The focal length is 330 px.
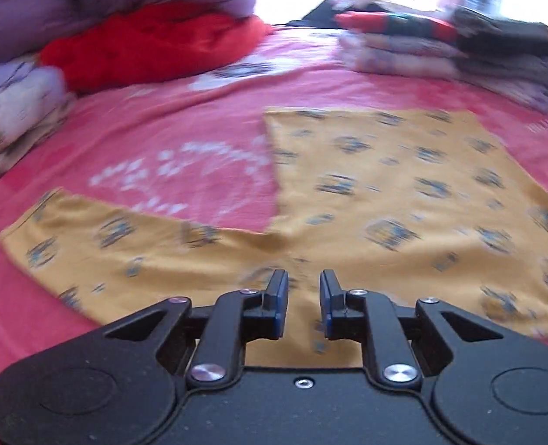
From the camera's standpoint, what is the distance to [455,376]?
53mm

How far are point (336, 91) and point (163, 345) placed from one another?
0.441m

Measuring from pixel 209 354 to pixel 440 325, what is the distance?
0.190 ft

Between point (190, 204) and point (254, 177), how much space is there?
6.4 cm

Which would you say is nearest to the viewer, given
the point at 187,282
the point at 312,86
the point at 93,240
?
the point at 187,282

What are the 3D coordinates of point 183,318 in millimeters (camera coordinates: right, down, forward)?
(-26, 28, 88)

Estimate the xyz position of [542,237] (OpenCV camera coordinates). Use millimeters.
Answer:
(242, 18, 220)

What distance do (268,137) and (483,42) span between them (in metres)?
0.456

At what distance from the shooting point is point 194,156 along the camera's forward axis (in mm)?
318

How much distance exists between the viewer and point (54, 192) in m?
0.264

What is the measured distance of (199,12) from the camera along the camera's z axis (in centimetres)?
52.3

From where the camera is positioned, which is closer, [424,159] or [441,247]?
[441,247]

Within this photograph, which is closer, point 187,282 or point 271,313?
point 271,313

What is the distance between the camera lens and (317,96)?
16.64 inches

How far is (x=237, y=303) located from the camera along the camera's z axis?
0.314 feet

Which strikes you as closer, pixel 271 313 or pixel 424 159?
pixel 271 313

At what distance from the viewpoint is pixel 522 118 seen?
0.402 metres

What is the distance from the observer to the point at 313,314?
0.184m

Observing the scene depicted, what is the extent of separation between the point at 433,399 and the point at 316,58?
673 mm

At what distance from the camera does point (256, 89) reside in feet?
1.450

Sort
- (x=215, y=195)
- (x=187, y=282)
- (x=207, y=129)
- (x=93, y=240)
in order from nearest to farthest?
(x=187, y=282), (x=93, y=240), (x=215, y=195), (x=207, y=129)

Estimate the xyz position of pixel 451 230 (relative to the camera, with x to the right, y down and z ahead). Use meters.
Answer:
(0.140, 0.008, 0.230)

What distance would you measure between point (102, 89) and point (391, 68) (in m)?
0.517
